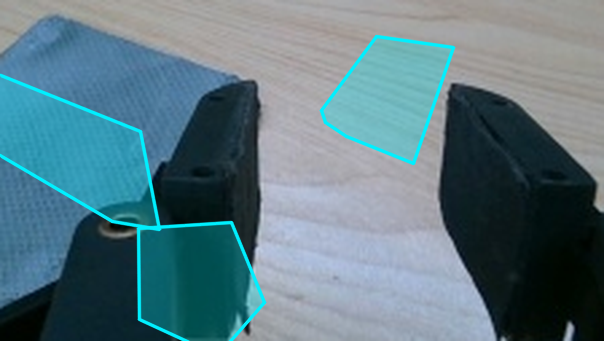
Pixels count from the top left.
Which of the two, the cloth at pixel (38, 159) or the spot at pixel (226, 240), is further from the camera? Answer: The cloth at pixel (38, 159)
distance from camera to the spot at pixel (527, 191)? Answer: About 2.9 inches
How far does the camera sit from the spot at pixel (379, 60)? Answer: About 9.9 inches
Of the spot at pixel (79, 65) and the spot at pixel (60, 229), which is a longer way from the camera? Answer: The spot at pixel (79, 65)
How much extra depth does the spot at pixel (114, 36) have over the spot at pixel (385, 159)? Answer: About 1.9 inches
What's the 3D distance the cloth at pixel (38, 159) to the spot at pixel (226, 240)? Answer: About 7.5 inches
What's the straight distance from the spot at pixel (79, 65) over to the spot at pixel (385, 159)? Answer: About 5.7 inches
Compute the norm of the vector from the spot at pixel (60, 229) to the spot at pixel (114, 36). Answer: About 3.9 inches
